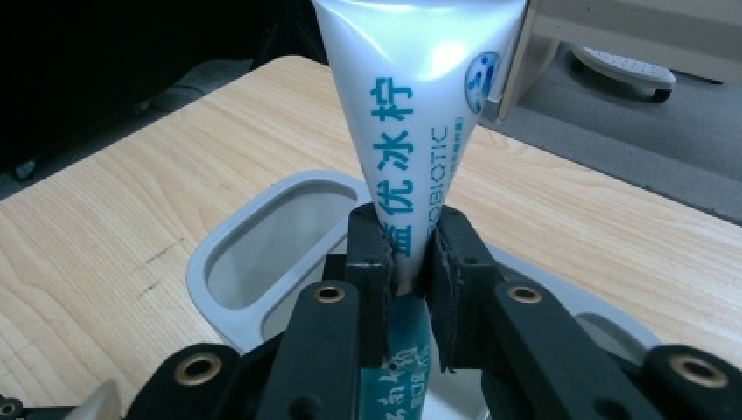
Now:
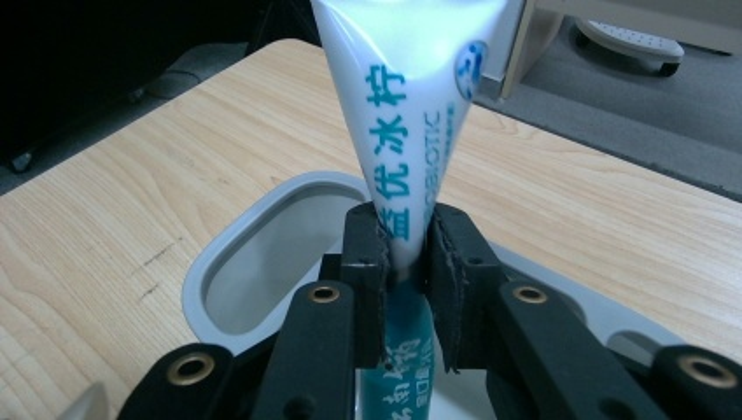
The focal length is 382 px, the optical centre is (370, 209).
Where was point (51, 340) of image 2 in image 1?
[54, 331]
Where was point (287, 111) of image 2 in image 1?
[289, 122]
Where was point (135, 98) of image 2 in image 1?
[140, 111]
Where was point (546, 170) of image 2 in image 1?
[534, 183]
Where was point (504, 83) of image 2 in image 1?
[502, 104]
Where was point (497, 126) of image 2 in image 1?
[489, 141]
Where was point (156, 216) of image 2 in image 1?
[159, 217]
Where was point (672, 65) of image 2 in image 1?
[665, 92]
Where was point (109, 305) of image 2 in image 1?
[111, 300]
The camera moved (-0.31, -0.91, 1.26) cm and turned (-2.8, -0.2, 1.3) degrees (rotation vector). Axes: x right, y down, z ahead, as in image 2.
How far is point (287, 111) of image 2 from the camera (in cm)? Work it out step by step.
In image 1: (289, 122)
Lens distortion: small
Corrected for the turn = (289, 122) rotated by (2.8, 0.2, -1.3) degrees = (287, 104)
Disparity in y = 104 - 111 = -7 px, too small to triangulate
Depth ≈ 36.3 cm
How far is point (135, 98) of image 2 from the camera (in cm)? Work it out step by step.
In image 1: (140, 111)
Lens distortion: small
Corrected for the turn = (140, 111) rotated by (2.8, 0.2, -1.3) degrees = (136, 96)
Disparity in y = 96 - 98 = -2 px, too small to triangulate
Depth ≈ 138.8 cm
